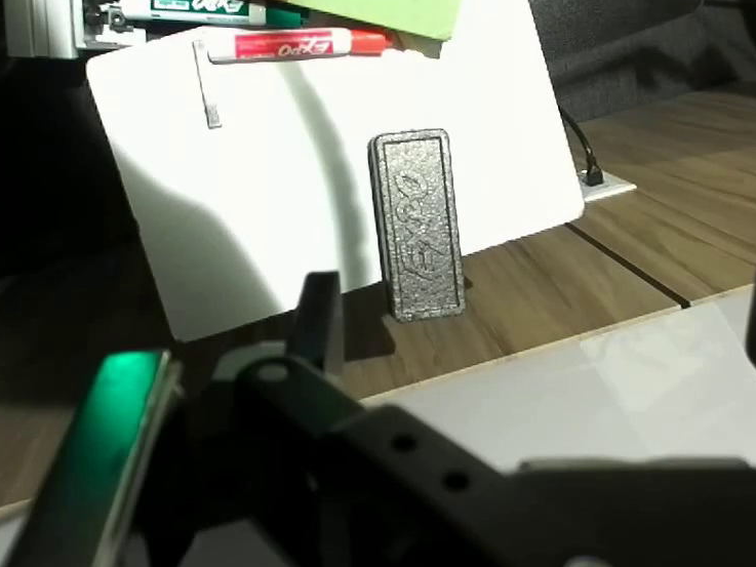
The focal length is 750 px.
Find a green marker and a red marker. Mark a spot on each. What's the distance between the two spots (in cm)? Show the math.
Green marker: at (144, 6), depth ≈ 49.1 cm
Red marker: at (304, 42), depth ≈ 49.7 cm
Difference across the image ≈ 10.6 cm
Depth difference = 49.7 - 49.1 = 0.6 cm
Total distance = √(difference across the image² + depth difference²) = √(10.6² + 0.6²) = 10.6 cm
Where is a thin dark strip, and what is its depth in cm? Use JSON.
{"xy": [586, 237], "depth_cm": 98.9}
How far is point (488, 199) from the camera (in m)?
0.532
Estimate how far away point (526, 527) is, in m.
0.074
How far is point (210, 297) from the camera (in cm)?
51.5
